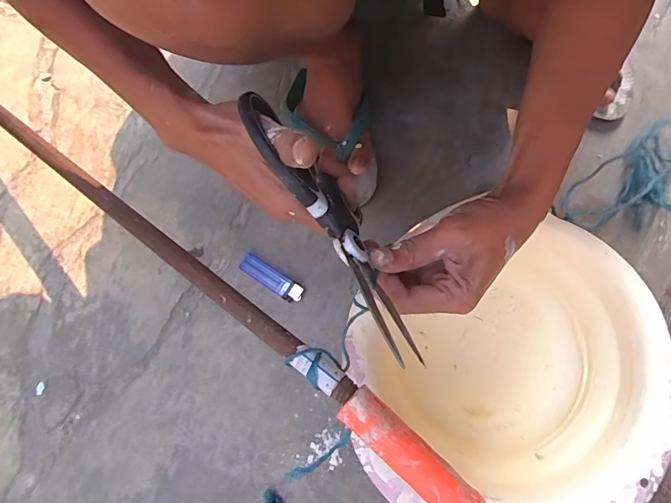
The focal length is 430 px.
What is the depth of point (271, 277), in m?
0.48
